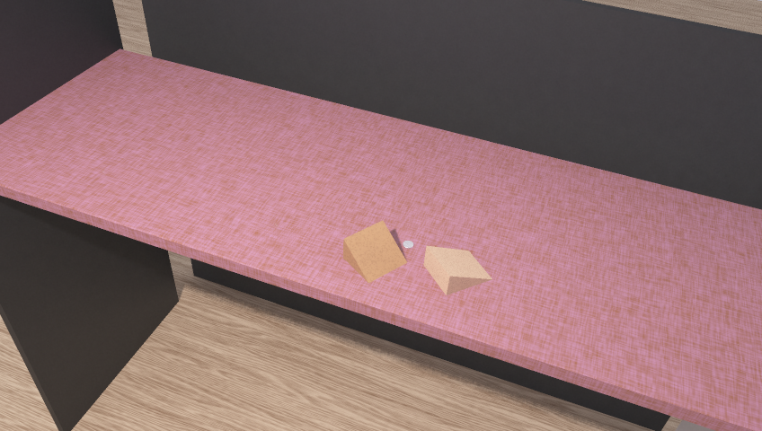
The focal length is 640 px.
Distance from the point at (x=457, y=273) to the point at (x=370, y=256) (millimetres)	146
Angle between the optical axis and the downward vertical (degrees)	49
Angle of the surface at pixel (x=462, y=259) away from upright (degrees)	63
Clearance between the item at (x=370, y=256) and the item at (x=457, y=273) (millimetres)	27
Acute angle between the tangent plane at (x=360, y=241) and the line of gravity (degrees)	58
